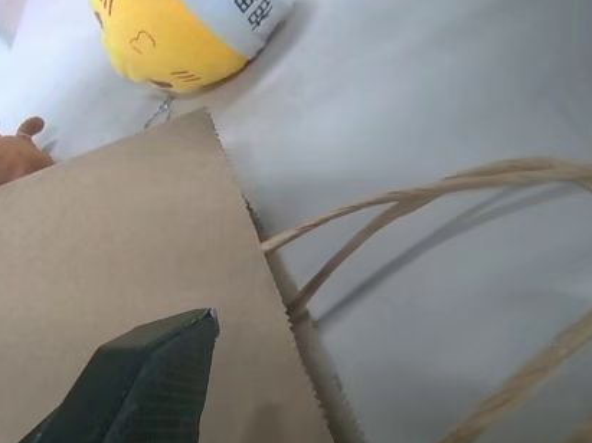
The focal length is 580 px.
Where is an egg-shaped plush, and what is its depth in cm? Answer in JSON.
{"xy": [183, 16], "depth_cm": 22.9}
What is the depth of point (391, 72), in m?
0.200
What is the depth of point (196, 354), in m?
0.094
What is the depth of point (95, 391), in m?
0.069
